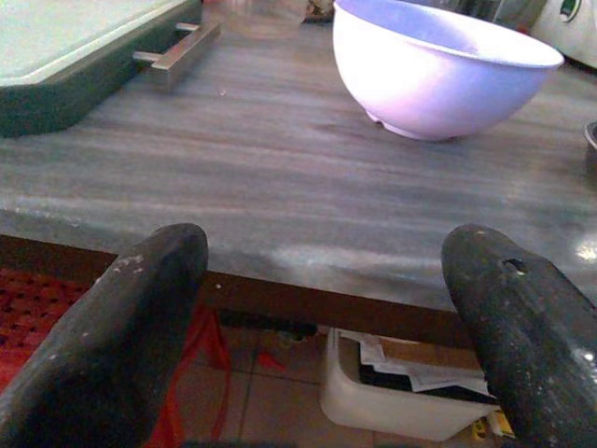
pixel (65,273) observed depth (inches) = 6.3
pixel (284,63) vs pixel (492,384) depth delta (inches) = 9.5
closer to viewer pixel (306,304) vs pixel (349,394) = pixel (306,304)
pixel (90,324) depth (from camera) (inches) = 2.4
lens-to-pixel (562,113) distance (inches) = 13.3
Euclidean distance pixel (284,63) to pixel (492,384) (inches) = 11.8
